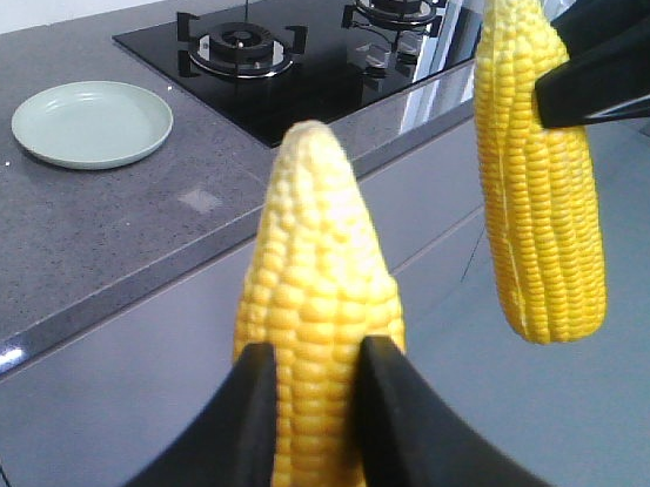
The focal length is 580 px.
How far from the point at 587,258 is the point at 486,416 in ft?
4.93

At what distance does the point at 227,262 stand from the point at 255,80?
34.5 centimetres

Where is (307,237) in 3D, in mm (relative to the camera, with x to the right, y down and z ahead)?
(-3, -1, 114)

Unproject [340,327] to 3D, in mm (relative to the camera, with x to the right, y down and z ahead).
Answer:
(3, 16, 111)

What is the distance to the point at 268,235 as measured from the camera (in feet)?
0.39

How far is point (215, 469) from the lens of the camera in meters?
0.07

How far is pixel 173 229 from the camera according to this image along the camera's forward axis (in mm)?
659

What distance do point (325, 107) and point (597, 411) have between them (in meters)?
1.35

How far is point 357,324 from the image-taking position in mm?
113

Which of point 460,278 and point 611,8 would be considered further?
point 460,278

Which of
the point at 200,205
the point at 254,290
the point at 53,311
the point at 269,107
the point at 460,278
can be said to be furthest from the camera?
the point at 460,278

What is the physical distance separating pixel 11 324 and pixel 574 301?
0.49m

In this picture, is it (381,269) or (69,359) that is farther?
(69,359)

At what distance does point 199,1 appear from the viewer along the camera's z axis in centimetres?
115.8

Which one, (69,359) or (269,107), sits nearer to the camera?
(69,359)

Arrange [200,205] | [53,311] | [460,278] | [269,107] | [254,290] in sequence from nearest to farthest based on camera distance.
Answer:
[254,290], [53,311], [200,205], [269,107], [460,278]

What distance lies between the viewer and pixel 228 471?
7.2cm

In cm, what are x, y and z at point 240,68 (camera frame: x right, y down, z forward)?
(-13.6, -28.1, 92.5)

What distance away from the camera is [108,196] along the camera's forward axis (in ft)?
2.24

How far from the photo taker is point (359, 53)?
3.388ft

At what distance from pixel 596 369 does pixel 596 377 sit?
1.26 inches

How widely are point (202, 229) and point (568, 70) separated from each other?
49.1 centimetres

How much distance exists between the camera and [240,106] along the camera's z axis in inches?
33.88
